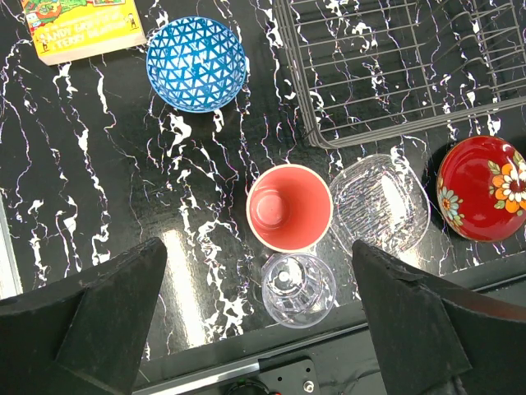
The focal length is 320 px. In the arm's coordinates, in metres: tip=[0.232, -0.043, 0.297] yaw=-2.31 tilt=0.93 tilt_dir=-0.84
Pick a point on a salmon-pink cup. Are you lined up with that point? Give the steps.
Salmon-pink cup: pixel (289, 203)
Going straight down, the gripper lands at: (234, 225)
Error right in the picture ≈ 0.074 m
Error up in the picture ≈ 0.031 m
Picture right, in the arm's axes = (cos(yaw), sin(yaw)) = (cos(-2.31), sin(-2.31)) = (-0.674, -0.739)
Picture up, in the arm's axes = (-sin(yaw), cos(yaw)) = (0.739, -0.674)
Move = error right · picture right + error up · picture up = 0.074 · (-0.674, -0.739) + 0.031 · (0.739, -0.674) = (-0.027, -0.076) m
New position = tip + move = (0.232, -0.043) + (-0.027, -0.076) = (0.205, -0.119) m
Length of the move = √((-0.027)² + (-0.076)²) = 0.081 m
Lined up (within 0.02 m)? 0.081 ≥ 0.02, so no
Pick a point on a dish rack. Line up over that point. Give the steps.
Dish rack: pixel (384, 69)
Going straight down, the gripper lands at: (234, 225)
Error right in the picture ≈ 0.218 m
Error up in the picture ≈ 0.234 m
Picture right, in the arm's axes = (cos(yaw), sin(yaw)) = (cos(-2.31), sin(-2.31)) = (-0.674, -0.739)
Picture up, in the arm's axes = (-sin(yaw), cos(yaw)) = (0.739, -0.674)
Move = error right · picture right + error up · picture up = 0.218 · (-0.674, -0.739) + 0.234 · (0.739, -0.674) = (0.026, -0.319) m
New position = tip + move = (0.232, -0.043) + (0.026, -0.319) = (0.258, -0.362) m
Length of the move = √(0.026² + (-0.319)²) = 0.320 m
Lined up before the move (within 0.02 m)? 0.320 ≥ 0.02, so no
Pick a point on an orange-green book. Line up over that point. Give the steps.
Orange-green book: pixel (70, 29)
Going straight down, the gripper lands at: (234, 225)
Error right in the picture ≈ -0.210 m
Error up in the picture ≈ 0.244 m
Picture right, in the arm's axes = (cos(yaw), sin(yaw)) = (cos(-2.31), sin(-2.31)) = (-0.674, -0.739)
Picture up, in the arm's axes = (-sin(yaw), cos(yaw)) = (0.739, -0.674)
Move = error right · picture right + error up · picture up = -0.210 · (-0.674, -0.739) + 0.244 · (0.739, -0.674) = (0.322, -0.009) m
New position = tip + move = (0.232, -0.043) + (0.322, -0.009) = (0.554, -0.052) m
Length of the move = √(0.322² + (-0.009)²) = 0.322 m
Lined up before the move (within 0.02 m)? 0.322 ≥ 0.02, so no
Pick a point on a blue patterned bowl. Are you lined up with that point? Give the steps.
Blue patterned bowl: pixel (196, 66)
Going straight down, the gripper lands at: (234, 225)
Error right in the picture ≈ -0.055 m
Error up in the picture ≈ 0.212 m
Picture right, in the arm's axes = (cos(yaw), sin(yaw)) = (cos(-2.31), sin(-2.31)) = (-0.674, -0.739)
Picture up, in the arm's axes = (-sin(yaw), cos(yaw)) = (0.739, -0.674)
Move = error right · picture right + error up · picture up = -0.055 · (-0.674, -0.739) + 0.212 · (0.739, -0.674) = (0.194, -0.102) m
New position = tip + move = (0.232, -0.043) + (0.194, -0.102) = (0.426, -0.145) m
Length of the move = √(0.194² + (-0.102)²) = 0.219 m
Lined up (within 0.02 m)? 0.219 ≥ 0.02, so no
